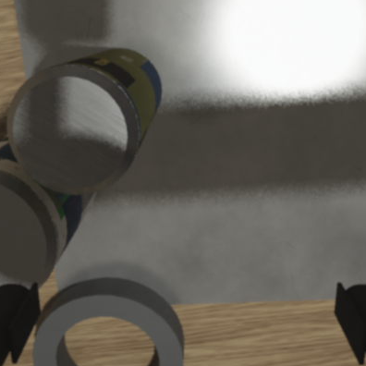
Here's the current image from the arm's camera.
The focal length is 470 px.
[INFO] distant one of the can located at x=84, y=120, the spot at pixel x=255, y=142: the spot at pixel x=255, y=142
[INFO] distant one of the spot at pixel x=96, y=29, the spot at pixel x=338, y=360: the spot at pixel x=338, y=360
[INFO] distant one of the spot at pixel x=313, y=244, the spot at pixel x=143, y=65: the spot at pixel x=313, y=244
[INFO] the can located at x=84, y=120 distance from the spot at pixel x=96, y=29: 0.14 metres
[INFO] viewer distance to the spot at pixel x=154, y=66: 0.30 metres
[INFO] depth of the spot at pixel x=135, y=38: 0.30 metres
